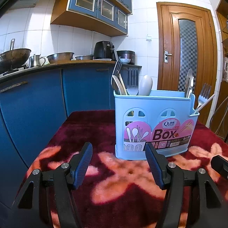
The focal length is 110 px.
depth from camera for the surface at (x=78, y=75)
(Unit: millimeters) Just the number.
639
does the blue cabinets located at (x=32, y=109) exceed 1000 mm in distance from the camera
no
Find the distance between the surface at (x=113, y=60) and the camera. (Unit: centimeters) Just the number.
116.1
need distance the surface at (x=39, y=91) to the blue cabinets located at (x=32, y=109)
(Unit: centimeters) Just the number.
9.2
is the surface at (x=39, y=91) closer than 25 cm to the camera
no
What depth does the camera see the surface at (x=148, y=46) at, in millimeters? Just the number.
1306
